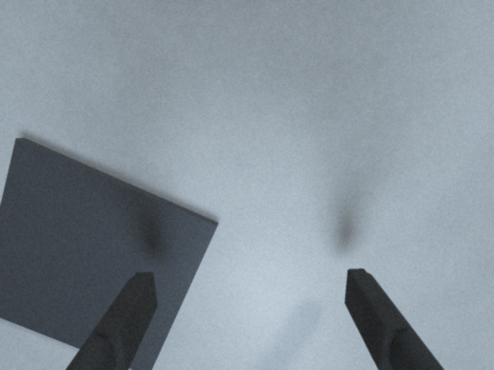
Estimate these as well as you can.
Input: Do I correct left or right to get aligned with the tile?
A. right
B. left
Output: B. left
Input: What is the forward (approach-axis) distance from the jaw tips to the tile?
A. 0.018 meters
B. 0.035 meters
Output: A. 0.018 meters
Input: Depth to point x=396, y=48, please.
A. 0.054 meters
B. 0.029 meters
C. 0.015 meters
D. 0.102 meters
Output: D. 0.102 meters
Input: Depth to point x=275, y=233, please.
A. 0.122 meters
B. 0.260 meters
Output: A. 0.122 meters
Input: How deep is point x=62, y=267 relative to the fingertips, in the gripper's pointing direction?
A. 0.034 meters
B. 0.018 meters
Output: B. 0.018 meters
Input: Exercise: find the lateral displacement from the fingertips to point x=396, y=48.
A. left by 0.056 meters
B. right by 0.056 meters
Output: B. right by 0.056 meters
